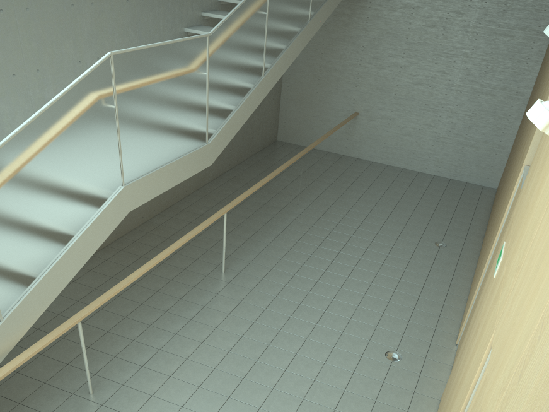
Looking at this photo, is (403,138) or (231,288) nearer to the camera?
(231,288)

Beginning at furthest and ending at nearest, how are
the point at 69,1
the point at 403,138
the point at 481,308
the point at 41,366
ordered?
the point at 403,138 → the point at 69,1 → the point at 41,366 → the point at 481,308

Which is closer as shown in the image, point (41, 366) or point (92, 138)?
point (92, 138)

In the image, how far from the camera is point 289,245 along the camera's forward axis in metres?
7.95

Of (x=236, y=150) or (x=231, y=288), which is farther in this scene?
(x=236, y=150)

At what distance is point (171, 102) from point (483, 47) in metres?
7.09

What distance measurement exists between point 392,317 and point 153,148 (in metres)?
3.30

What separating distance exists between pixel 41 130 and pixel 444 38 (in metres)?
8.54

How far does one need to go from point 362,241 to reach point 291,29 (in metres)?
2.91

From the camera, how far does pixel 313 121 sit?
40.0 feet

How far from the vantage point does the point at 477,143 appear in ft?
36.2

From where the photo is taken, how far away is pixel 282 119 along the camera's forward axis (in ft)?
40.8

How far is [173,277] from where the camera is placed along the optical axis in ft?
22.4

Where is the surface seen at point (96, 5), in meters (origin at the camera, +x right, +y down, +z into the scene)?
(-1.92, -2.04, 6.70)

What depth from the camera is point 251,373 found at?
5191mm

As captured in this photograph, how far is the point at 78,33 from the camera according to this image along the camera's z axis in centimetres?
649

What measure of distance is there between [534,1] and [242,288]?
7096 millimetres

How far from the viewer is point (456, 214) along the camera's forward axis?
31.7 ft

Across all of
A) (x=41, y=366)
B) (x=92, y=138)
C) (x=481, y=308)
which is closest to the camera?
(x=481, y=308)

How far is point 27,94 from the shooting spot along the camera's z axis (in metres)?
5.90

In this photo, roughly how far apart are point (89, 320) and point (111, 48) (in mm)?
3165

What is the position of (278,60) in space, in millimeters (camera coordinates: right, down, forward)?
(48, -1738, 7633)

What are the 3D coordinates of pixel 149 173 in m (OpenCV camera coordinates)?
(-1.16, -0.28, 5.29)
